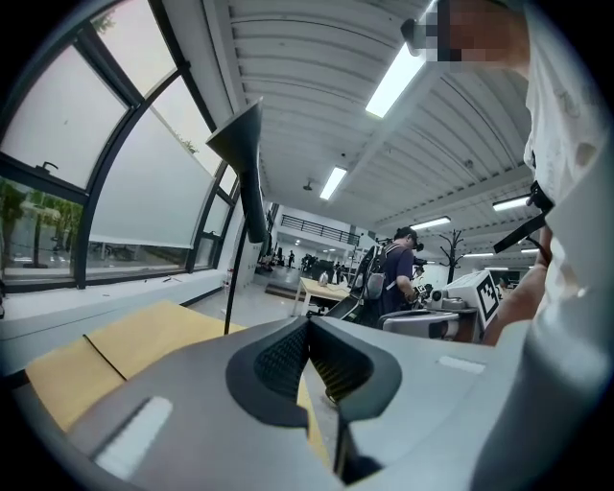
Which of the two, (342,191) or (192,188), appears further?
(342,191)

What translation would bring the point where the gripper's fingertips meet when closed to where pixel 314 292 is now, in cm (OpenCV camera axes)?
(9.4, 49.6, 157.9)

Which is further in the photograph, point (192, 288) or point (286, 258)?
point (286, 258)

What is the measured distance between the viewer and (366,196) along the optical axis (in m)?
3.170

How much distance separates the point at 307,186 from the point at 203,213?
1.978 meters

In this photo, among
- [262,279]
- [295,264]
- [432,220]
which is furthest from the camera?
[295,264]

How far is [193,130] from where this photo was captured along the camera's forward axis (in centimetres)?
125.1

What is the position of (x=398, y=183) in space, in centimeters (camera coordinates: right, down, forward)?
(177.1, -120.0, 235.6)

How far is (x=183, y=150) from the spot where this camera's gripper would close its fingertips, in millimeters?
2213

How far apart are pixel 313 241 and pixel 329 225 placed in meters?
0.774

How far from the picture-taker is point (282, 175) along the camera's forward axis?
325.1cm

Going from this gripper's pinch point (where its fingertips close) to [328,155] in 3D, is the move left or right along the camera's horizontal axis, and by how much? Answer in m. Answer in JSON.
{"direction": "right", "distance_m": 0.385}

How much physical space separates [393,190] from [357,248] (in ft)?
7.254

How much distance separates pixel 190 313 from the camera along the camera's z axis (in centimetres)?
47.9

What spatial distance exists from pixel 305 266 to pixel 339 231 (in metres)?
1.628

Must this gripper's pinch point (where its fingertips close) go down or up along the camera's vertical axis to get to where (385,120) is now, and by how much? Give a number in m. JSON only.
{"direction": "up", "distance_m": 1.489}

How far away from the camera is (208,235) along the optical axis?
2.369 metres

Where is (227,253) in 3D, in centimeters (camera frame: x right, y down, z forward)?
(-167.9, 15.7, 290.4)

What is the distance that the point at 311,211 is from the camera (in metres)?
4.319

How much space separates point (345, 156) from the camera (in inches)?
84.33

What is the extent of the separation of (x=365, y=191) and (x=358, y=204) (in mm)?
739

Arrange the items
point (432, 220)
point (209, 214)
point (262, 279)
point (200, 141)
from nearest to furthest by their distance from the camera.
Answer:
point (200, 141)
point (209, 214)
point (432, 220)
point (262, 279)

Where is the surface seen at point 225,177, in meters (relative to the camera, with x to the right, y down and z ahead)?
(-1.574, -1.358, 2.494)

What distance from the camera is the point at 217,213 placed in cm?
251.1

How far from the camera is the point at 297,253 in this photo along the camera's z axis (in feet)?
15.858

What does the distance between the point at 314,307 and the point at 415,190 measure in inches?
123.27
